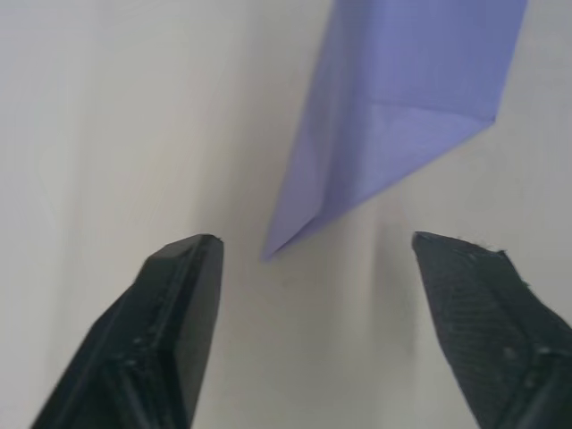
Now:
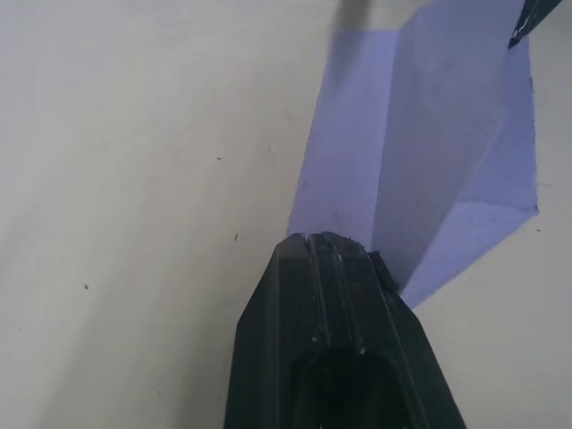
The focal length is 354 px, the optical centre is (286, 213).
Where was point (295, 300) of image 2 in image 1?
on the gripper
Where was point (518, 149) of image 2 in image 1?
out of view
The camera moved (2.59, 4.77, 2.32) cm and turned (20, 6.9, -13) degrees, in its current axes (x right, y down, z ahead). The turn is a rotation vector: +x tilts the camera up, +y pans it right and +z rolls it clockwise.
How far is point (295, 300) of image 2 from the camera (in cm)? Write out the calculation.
Match in image 1: it moves with the camera, so can't triangulate
Depth ≈ 6.1 cm
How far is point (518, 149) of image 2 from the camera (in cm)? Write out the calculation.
Match in image 1: out of view, so can't triangulate
Depth ≈ 10.4 cm
